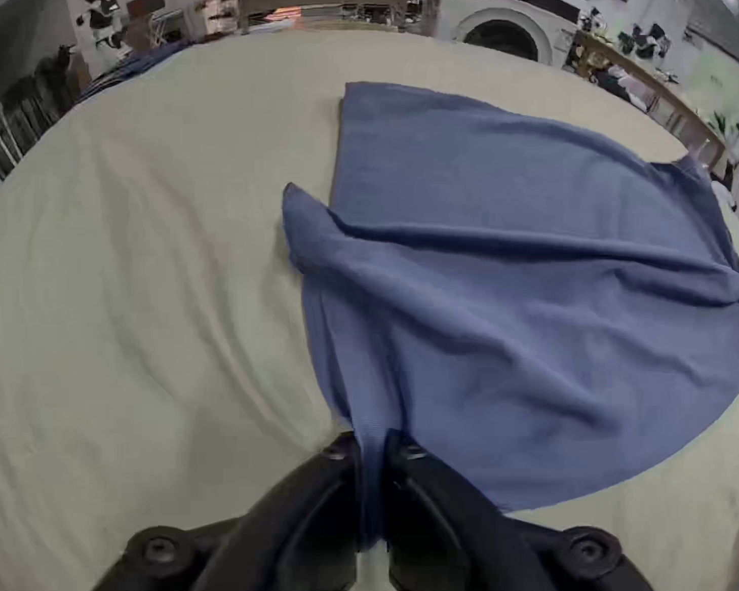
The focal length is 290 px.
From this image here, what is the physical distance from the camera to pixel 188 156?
19.1 centimetres

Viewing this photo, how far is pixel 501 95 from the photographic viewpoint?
311 mm

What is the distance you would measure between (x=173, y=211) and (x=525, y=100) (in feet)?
1.489

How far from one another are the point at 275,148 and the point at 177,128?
14.0cm

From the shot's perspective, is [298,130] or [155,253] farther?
[298,130]

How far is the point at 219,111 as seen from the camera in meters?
0.235

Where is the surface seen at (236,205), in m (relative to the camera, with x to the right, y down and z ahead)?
(-0.083, -0.057, 0.162)

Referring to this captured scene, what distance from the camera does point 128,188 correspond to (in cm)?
17.2

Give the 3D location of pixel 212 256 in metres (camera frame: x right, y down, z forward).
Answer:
(-0.090, -0.023, 0.149)

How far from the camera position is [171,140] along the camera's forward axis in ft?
0.680

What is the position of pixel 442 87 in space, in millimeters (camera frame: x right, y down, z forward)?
(90, -260, 294)

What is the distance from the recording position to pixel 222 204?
0.162 m

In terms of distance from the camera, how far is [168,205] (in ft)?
0.527

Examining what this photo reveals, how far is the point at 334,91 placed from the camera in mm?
260

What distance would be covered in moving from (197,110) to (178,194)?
0.542ft

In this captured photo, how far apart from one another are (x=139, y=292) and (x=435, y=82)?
1.276 feet

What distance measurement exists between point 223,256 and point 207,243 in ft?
0.045

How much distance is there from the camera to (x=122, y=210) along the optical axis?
15.9 centimetres

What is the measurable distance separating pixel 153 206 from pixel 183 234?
4.7 cm

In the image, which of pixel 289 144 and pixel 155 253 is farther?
pixel 289 144
